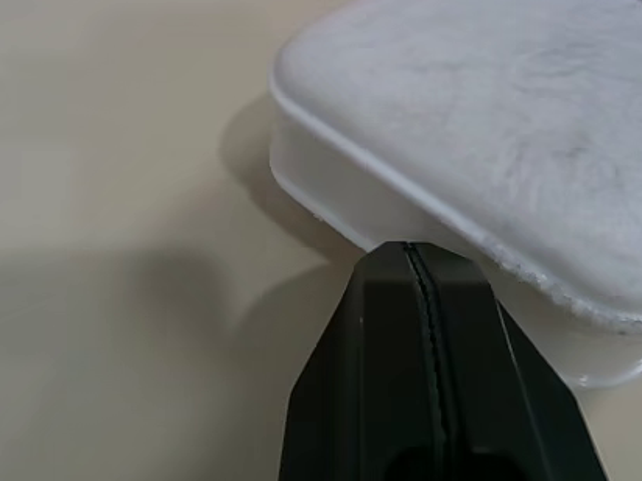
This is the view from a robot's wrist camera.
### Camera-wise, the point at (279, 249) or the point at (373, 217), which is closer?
The point at (373, 217) sits closer.

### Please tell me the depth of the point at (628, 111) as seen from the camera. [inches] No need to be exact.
Approximately 4 inches.

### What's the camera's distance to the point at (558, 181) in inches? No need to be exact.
Estimated at 4 inches.

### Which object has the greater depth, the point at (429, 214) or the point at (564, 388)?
The point at (429, 214) lies farther out.

